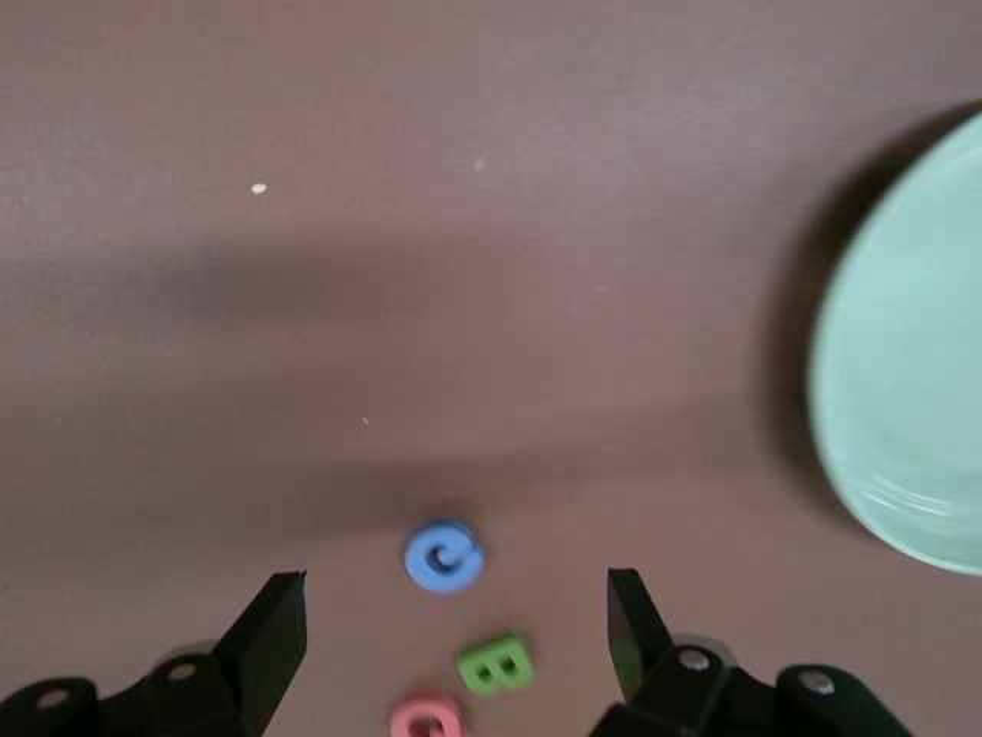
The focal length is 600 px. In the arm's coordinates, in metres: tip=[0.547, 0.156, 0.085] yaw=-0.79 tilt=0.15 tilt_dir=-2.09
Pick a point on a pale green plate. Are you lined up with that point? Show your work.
Pale green plate: pixel (895, 383)
Spot straight below the gripper: (458, 459)
Error right in the image ~ 0.185 m
Error up in the image ~ 0.031 m
Image right, in the arm's axes = (cos(yaw), sin(yaw)) = (cos(-0.79), sin(-0.79)) = (0.704, -0.710)
Image up, in the arm's axes = (-sin(yaw), cos(yaw)) = (0.710, 0.704)
Move = error right * image right + error up * image up = 0.185 * (0.704, -0.710) + 0.031 * (0.710, 0.704) = (0.152, -0.110) m
Goal = tip + move = (0.547, 0.156) + (0.152, -0.110) = (0.699, 0.046) m
Distance to move = sqrt(0.152**2 + (-0.110)**2) = 0.188 m
Lined up (within 0.02 m)? 0.188 >= 0.02, so no
